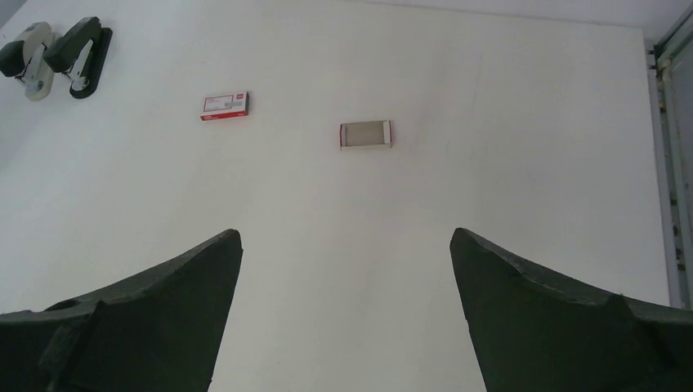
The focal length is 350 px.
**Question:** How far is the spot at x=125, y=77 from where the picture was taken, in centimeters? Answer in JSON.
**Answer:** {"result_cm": 57.1}

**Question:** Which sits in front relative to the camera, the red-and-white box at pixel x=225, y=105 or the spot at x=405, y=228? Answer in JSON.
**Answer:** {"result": "spot at x=405, y=228"}

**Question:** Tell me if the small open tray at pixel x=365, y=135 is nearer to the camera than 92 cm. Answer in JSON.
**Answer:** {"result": true}

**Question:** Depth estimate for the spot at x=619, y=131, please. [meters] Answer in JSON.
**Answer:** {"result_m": 0.440}

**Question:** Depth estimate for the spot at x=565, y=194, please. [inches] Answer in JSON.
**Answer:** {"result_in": 16.2}

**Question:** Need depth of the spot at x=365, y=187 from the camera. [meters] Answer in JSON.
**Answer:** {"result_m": 0.442}

